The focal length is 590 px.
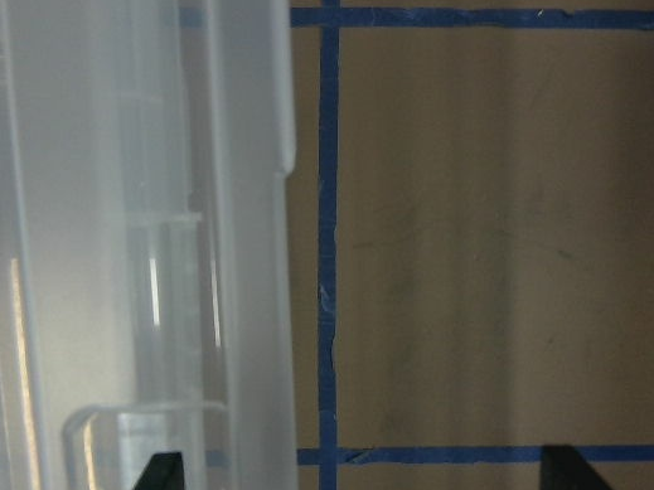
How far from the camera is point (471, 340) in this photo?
33.1 centimetres

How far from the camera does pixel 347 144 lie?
31.6cm

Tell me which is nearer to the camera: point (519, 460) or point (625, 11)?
point (625, 11)

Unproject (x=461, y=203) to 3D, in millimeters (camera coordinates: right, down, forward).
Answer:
(74, -23, 322)

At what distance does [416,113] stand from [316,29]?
6.9 centimetres

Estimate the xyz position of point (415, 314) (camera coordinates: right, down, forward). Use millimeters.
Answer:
(49, 39, 328)

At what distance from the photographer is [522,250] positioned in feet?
1.071

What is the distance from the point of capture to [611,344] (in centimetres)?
33.5

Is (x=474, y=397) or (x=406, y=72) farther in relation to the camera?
(x=474, y=397)

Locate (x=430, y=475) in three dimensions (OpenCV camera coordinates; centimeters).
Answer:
(6.0, 13.3, 33.9)

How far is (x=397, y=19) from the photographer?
1.017 feet

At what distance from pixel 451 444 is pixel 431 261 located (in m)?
0.107

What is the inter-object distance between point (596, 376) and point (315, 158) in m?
0.202

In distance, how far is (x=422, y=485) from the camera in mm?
339

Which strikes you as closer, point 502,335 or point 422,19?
point 422,19

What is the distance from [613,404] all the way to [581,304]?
2.48 inches

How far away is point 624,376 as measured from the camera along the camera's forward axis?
33.7 cm

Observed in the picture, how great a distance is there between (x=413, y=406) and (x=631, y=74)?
217 mm

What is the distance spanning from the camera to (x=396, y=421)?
0.334 m

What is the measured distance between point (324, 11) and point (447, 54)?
69 mm

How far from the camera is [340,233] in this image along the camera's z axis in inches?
12.64
